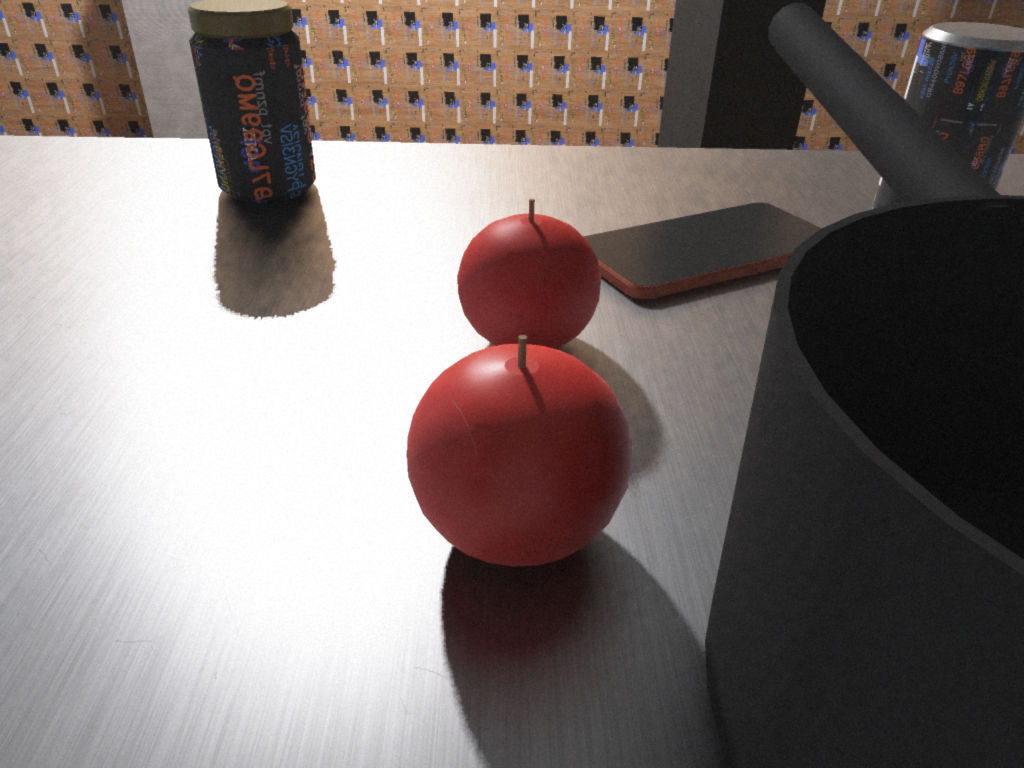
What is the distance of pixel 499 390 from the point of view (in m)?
0.23

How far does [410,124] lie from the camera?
3.31 meters

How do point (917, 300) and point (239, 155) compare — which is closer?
point (917, 300)

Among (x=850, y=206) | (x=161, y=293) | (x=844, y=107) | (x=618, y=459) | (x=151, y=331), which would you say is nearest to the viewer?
(x=618, y=459)

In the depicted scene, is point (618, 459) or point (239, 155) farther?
point (239, 155)

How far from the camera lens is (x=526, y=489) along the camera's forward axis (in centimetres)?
22.0

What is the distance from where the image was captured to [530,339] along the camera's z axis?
346 mm

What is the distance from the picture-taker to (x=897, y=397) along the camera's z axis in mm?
270

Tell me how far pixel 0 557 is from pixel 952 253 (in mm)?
324

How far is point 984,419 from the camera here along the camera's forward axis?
10.86 inches

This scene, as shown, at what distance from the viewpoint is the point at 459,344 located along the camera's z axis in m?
0.38

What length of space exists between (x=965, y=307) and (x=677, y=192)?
33.0 cm

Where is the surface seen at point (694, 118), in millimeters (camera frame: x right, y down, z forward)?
(369, -537, 1567)

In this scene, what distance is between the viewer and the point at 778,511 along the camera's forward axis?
0.533 ft

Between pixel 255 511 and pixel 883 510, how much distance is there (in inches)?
8.55

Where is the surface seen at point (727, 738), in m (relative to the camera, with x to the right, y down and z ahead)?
(0.057, 0.093, 0.204)

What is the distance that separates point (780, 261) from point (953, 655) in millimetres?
362
